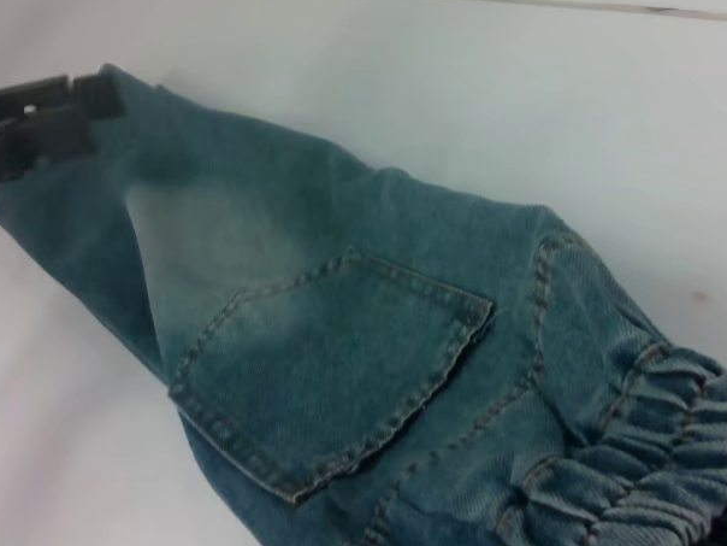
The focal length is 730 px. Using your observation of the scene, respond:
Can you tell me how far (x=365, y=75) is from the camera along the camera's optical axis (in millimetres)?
450

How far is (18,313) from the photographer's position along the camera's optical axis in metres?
0.484

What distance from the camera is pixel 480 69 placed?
41.0 cm

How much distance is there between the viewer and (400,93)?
429 mm

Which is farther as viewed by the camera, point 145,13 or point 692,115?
point 145,13

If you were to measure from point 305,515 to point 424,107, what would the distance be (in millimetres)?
232

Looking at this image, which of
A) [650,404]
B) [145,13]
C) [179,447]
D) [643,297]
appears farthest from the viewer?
[145,13]

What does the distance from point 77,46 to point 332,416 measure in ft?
1.494

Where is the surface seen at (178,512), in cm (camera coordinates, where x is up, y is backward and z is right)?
(-11.6, -35.6, -8.9)

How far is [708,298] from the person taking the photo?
29.4cm

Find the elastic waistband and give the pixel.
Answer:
(636, 493)

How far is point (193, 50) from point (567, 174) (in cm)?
31.9

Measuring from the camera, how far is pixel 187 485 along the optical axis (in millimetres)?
362

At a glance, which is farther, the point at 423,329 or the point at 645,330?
the point at 423,329

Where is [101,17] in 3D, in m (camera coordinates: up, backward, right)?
(0.217, -0.632, -0.222)

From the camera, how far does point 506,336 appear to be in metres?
0.306

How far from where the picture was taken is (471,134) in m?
0.390

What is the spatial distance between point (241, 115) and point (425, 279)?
0.183m
